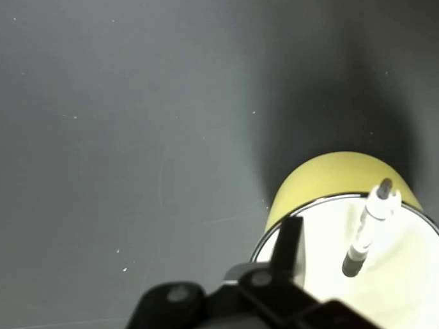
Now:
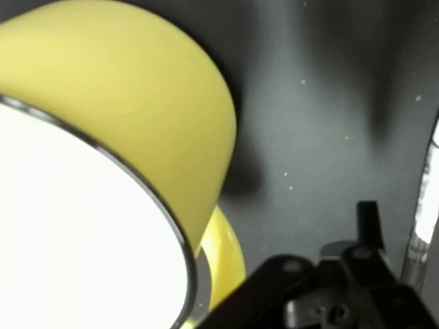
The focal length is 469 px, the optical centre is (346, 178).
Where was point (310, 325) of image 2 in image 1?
on the gripper
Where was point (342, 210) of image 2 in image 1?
out of view
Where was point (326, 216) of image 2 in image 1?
out of view
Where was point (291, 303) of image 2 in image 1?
on the gripper
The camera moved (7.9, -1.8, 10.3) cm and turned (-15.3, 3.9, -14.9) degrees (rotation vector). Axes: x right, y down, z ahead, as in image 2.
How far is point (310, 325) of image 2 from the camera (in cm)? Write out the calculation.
Match in image 1: it moves with the camera, so can't triangulate
Estimated depth ≈ 11.8 cm
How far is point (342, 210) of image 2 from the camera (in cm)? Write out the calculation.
Match in image 1: out of view, so can't triangulate
Estimated depth ≈ 22.1 cm
